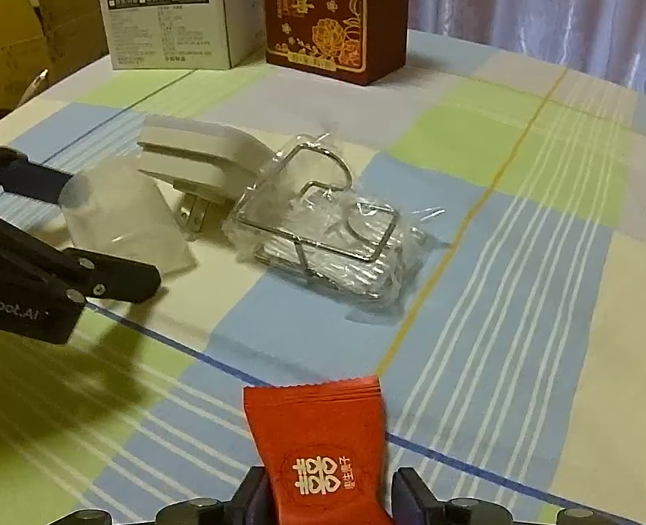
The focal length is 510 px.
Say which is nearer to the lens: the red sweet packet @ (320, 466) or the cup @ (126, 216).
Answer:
The red sweet packet
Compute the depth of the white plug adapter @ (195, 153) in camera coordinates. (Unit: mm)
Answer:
224 mm
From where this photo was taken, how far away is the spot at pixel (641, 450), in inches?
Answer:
6.3 in
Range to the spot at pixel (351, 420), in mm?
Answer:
147 mm
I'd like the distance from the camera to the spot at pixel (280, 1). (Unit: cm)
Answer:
38.6 cm
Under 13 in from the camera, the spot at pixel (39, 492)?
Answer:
Yes
